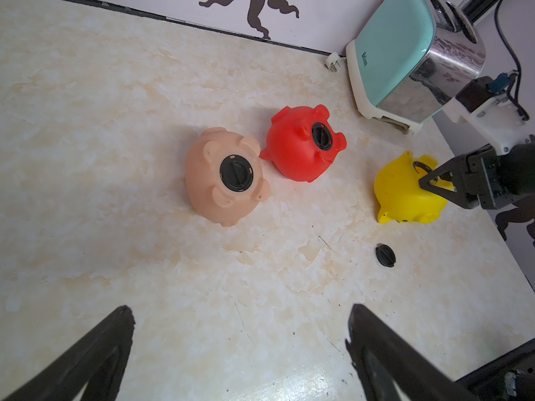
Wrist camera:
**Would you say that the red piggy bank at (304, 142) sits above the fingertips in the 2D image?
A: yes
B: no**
A

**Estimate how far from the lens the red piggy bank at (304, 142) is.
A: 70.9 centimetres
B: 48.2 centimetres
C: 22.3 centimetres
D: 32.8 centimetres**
D

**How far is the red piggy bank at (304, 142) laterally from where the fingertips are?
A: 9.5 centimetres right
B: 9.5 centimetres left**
A

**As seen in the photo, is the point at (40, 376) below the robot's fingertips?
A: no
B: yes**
B

